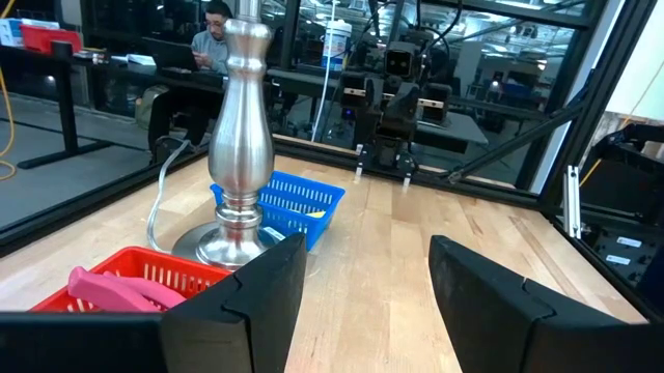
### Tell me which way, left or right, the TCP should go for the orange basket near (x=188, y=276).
Left

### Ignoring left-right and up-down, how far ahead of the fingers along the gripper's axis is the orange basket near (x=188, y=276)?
Roughly 14.1 centimetres

